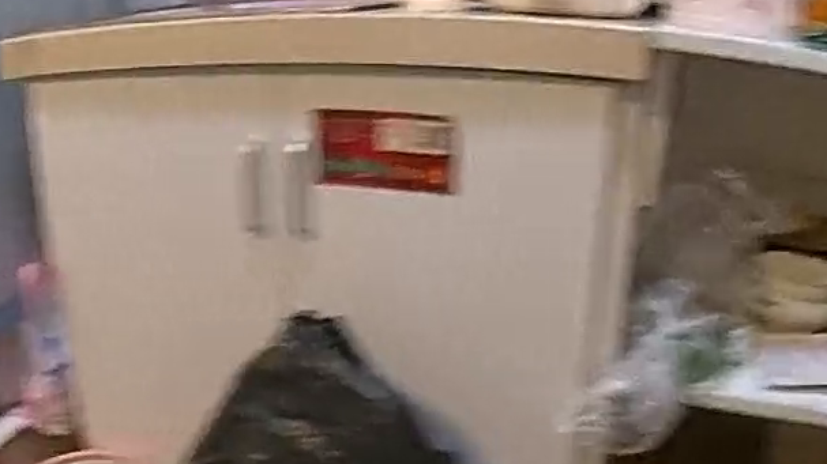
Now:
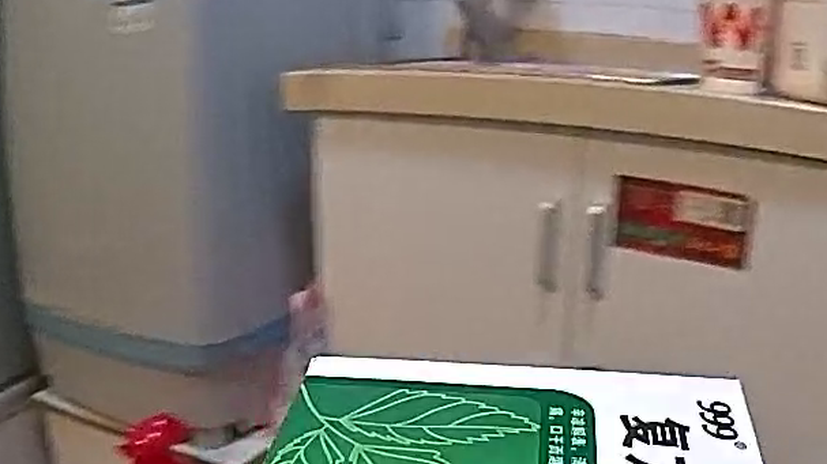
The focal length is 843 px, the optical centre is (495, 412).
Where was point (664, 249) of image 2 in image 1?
[369, 181]
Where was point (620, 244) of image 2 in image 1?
[327, 180]
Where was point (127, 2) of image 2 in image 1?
out of view
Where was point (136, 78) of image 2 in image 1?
out of view
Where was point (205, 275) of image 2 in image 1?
out of view
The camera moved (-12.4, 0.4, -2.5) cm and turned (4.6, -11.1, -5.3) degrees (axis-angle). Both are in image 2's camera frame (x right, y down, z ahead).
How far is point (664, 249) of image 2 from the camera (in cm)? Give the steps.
In image 1: (369, 181)
Lens distortion: too large to triangulate
Depth by eye ≈ 85.6 cm
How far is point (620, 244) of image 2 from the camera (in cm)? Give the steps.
In image 1: (327, 180)
Lens distortion: too large to triangulate
Depth by eye ≈ 87.4 cm
